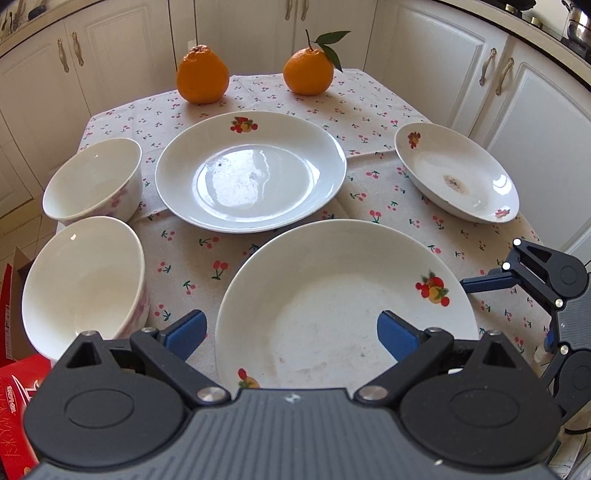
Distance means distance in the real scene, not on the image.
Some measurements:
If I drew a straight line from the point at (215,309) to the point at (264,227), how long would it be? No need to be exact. 7 cm
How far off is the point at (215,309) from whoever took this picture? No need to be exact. 20 cm
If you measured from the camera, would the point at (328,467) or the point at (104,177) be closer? The point at (328,467)
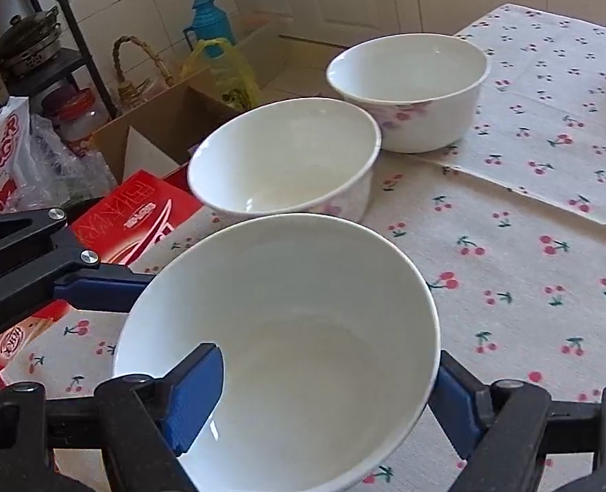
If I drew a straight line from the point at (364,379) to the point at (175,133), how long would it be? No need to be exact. 103 cm
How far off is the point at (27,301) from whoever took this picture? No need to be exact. 17 cm
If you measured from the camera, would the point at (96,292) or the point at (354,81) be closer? The point at (96,292)
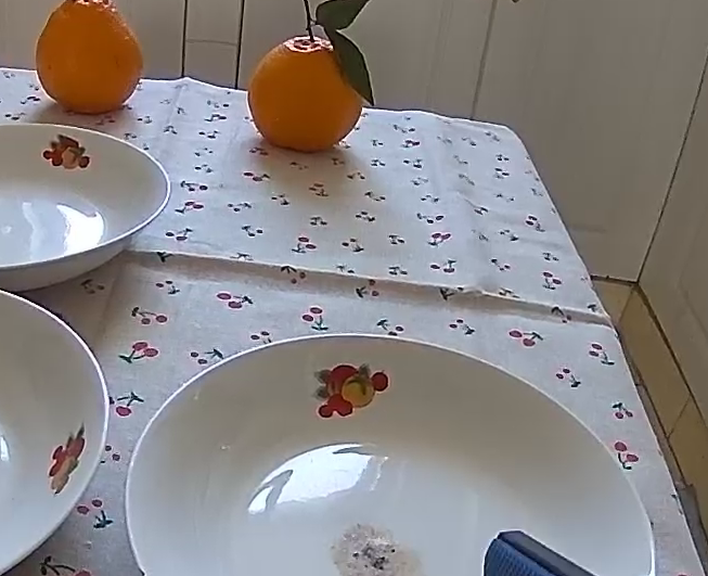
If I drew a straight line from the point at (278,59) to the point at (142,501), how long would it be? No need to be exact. 38 cm
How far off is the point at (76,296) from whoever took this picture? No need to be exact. 38 cm
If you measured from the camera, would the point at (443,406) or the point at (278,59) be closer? The point at (443,406)
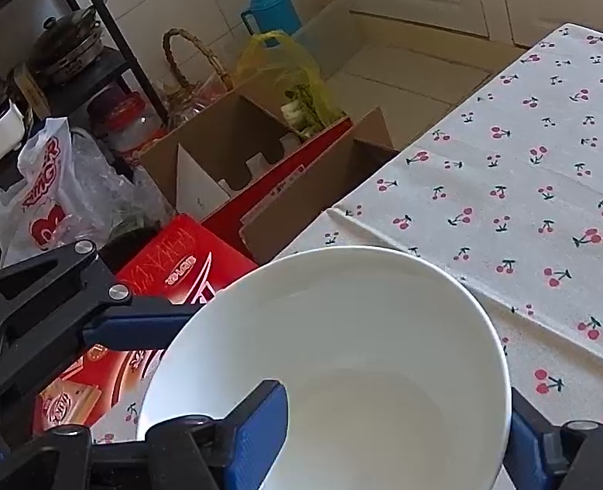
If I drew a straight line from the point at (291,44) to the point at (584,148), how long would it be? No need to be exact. 105 cm
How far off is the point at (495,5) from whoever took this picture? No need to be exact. 128 cm
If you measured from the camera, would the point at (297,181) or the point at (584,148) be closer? The point at (584,148)
